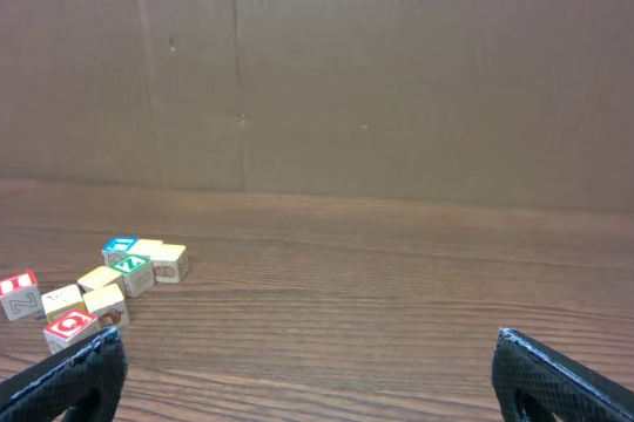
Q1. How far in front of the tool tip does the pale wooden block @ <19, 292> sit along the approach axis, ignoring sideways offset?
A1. 21.8 centimetres more.

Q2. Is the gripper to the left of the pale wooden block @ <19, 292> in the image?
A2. No.

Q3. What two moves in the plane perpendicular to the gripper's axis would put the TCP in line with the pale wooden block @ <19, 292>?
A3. The gripper should go 27.3 centimetres to the left and 14.9 centimetres down.

